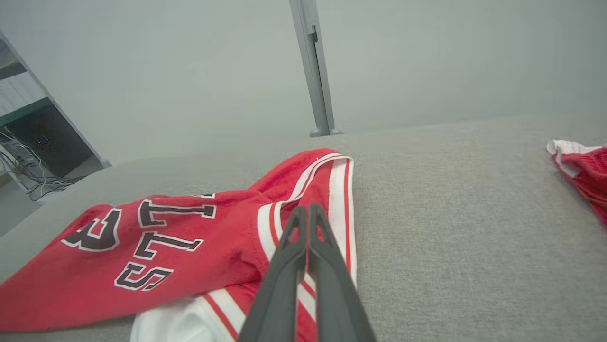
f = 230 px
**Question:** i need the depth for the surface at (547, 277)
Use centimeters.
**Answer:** about 14.7 cm

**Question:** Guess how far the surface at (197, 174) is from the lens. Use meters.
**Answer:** about 0.381 m

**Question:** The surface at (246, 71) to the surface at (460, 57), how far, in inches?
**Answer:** about 21.2 in

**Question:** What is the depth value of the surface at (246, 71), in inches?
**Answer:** about 26.1 in

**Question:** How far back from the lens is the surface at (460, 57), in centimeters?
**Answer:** about 52.1 cm

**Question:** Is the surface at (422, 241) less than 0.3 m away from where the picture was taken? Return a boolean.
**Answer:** true

